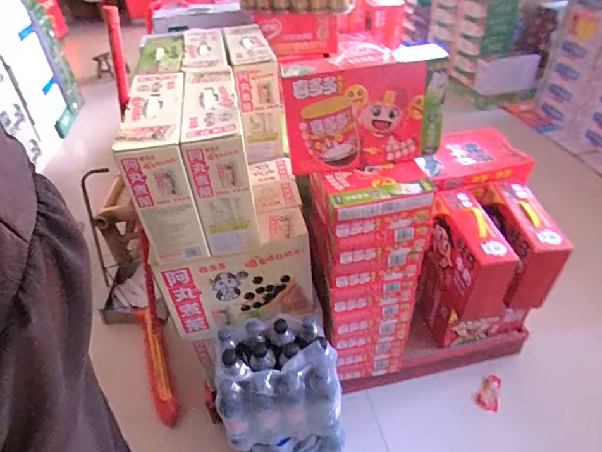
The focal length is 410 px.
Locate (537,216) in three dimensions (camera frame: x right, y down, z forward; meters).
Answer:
(0.676, -0.026, 1.163)

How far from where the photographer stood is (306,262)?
990 mm

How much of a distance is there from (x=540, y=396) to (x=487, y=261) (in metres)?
0.679

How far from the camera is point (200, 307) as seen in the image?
99.5 centimetres

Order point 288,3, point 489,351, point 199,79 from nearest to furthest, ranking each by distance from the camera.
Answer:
point 199,79, point 489,351, point 288,3

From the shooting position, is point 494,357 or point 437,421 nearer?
point 437,421

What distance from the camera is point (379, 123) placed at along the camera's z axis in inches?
34.19

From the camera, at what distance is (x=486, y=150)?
136.2 centimetres

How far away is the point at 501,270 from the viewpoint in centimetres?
100.4

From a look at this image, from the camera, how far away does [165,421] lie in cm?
120.5

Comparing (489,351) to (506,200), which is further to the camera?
(489,351)

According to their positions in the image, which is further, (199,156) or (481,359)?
(481,359)

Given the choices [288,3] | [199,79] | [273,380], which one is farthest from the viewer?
[288,3]

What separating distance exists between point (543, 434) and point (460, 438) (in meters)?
0.279

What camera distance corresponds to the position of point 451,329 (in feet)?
4.133

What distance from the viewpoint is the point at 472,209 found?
111.8cm

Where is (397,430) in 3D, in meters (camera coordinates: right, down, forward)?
(0.290, 0.615, 1.223)

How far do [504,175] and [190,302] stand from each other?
0.985 m

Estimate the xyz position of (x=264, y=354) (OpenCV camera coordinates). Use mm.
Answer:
(-79, 280, 886)

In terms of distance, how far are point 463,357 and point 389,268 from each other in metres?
0.606

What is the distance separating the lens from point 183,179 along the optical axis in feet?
2.469

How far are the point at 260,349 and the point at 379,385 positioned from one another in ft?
2.034

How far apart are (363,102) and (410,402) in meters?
0.946
